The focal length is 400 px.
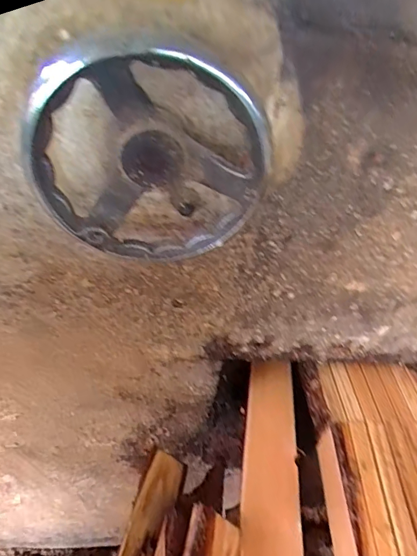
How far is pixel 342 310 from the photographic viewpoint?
0.465 metres

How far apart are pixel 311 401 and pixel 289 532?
15.5 cm

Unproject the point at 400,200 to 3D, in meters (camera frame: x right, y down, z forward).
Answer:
(0.174, -0.071, 0.363)

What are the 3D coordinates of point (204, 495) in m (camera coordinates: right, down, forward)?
(-0.005, 0.254, 0.466)

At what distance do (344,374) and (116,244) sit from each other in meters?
0.373

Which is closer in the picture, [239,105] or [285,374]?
[239,105]

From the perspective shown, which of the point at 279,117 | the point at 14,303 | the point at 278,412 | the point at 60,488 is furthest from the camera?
the point at 60,488

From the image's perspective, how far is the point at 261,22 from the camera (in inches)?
10.46

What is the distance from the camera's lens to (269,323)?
474mm

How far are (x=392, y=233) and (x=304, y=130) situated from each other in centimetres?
14.7

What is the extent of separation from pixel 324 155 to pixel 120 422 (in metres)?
0.488

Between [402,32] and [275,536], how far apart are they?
19.89 inches

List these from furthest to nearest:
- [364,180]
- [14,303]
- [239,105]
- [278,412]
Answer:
[278,412], [14,303], [364,180], [239,105]

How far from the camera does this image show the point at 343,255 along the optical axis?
0.408 meters

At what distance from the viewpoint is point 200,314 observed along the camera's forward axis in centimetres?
46.1

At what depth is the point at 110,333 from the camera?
0.470 meters

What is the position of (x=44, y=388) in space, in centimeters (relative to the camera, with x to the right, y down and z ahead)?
(-22.0, 14.8, 53.6)

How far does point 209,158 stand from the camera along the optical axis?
0.281 metres

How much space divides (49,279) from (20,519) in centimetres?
75.3

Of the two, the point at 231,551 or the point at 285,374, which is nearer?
the point at 231,551

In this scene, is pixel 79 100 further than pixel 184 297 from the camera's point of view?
No

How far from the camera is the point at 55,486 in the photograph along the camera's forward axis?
77.4cm

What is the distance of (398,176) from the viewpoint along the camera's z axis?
0.345 metres
